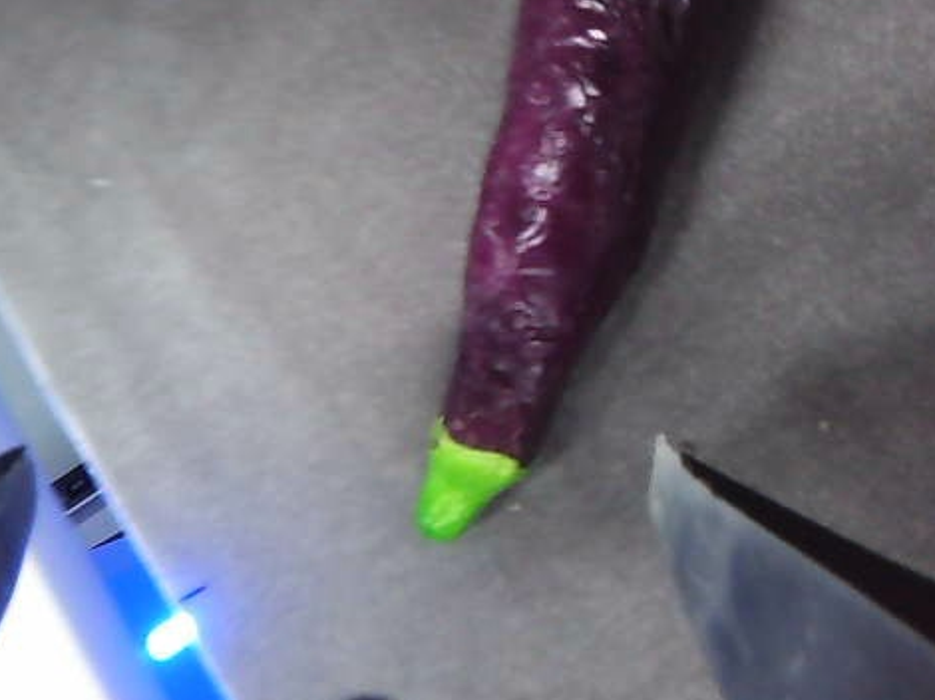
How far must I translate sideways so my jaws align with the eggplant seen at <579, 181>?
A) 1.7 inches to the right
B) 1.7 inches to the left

A)

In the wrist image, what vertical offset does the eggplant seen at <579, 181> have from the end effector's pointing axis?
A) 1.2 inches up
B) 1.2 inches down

A)

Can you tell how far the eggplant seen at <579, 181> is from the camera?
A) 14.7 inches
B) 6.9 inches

B)

